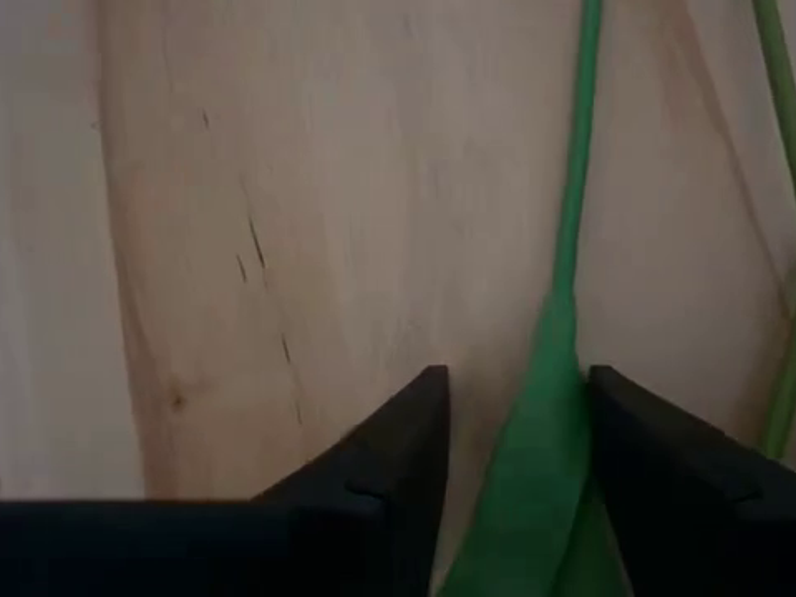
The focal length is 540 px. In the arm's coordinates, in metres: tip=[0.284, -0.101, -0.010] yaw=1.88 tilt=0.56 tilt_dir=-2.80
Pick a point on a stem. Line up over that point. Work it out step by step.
Stem: pixel (576, 184)
Spot straight below the gripper: (525, 396)
Offset right in the picture: about 0.010 m
Offset up in the picture: about 0.041 m
Picture right, in the arm's axes = (cos(yaw), sin(yaw)) = (cos(1.88), sin(1.88)) = (-0.304, 0.953)
Picture up, in the arm's axes = (-sin(yaw), cos(yaw)) = (-0.953, -0.304)
Move = offset right * picture right + offset up * picture up = 0.010 * (-0.304, 0.953) + 0.041 * (-0.953, -0.304) = (-0.042, -0.003) m
Goal = tip + move = (0.284, -0.101) + (-0.042, -0.003) = (0.242, -0.104) m
Length of the move = sqrt((-0.042)^2 + (-0.003)^2) = 0.042 m
Lined up before the move (within 0.02 m)? 0.042 >= 0.02, so no
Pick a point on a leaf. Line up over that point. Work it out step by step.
Leaf: pixel (531, 448)
Spot straight below the gripper: (525, 396)
Offset right in the picture: about 0.000 m
Offset up in the picture: about -0.009 m
Picture right, in the arm's axes = (cos(yaw), sin(yaw)) = (cos(1.88), sin(1.88)) = (-0.304, 0.953)
Picture up, in the arm's axes = (-sin(yaw), cos(yaw)) = (-0.953, -0.304)
Move = offset right * picture right + offset up * picture up = 0.000 * (-0.304, 0.953) + (-0.009) * (-0.953, -0.304) = (0.009, 0.003) m
Goal = tip + move = (0.284, -0.101) + (0.009, 0.003) = (0.293, -0.098) m
Length of the move = sqrt(0.009^2 + 0.003^2) = 0.009 m
Lined up before the move (within 0.02 m)? 0.009 < 0.02, so yes
